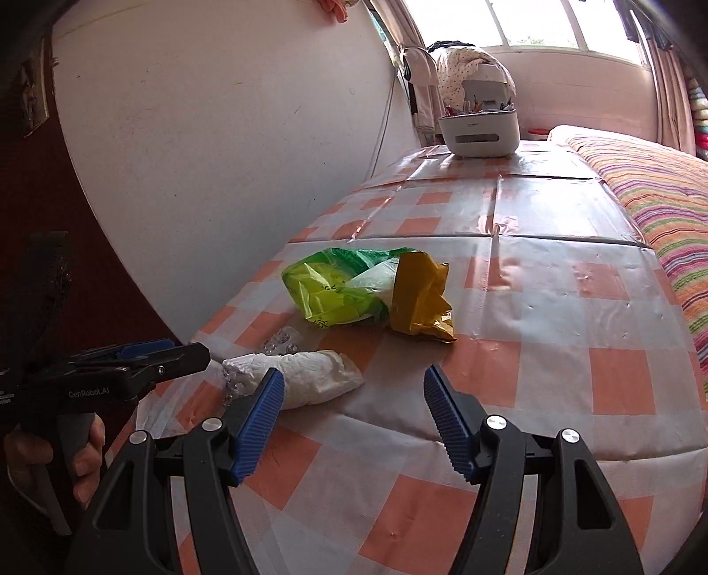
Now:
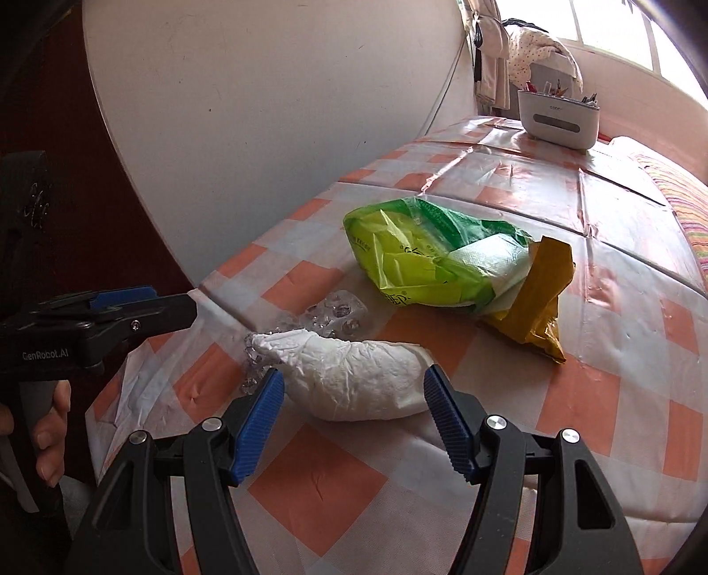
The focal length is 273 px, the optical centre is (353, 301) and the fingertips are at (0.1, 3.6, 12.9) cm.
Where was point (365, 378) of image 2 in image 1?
[292, 374]
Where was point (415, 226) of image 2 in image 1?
[333, 269]
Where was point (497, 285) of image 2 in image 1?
[384, 297]
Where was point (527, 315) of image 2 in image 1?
[409, 313]
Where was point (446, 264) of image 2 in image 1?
[344, 291]
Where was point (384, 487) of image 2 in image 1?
[319, 451]
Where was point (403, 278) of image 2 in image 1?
[323, 309]
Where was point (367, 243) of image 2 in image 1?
[295, 289]
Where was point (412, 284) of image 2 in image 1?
[329, 311]
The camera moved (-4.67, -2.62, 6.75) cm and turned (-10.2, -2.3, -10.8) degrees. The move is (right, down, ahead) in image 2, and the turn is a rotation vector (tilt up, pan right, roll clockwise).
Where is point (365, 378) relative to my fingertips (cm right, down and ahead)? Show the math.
Same point in image 1: (292, 374)
Lens distortion: too large to triangulate
Depth: about 12.4 cm
Right of the camera = (x - centre x) * depth / focal length = (365 - 353) * 12.4 / 273 = 0.5 cm
Down from the camera = (y - centre y) * depth / focal length = (378 - 301) * 12.4 / 273 = 3.5 cm
Offset = (right, down, depth) - fingertips = (0.5, 3.5, 12.4) - (0.1, 3.6, 12.9) = (0.4, -0.1, -0.5) cm
Between the fingers? yes
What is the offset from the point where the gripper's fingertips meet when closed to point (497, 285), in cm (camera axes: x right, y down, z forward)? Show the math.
Same point in image 1: (384, 297)
Lens distortion: too large to triangulate
Depth: about 14.0 cm
Right of the camera: about 8.2 cm
Down from the camera: about -0.9 cm
Offset = (right, down, depth) - fingertips = (8.2, -0.9, 14.0) - (0.1, 3.6, 12.9) = (8.1, -4.5, 1.1) cm
Between the fingers? no
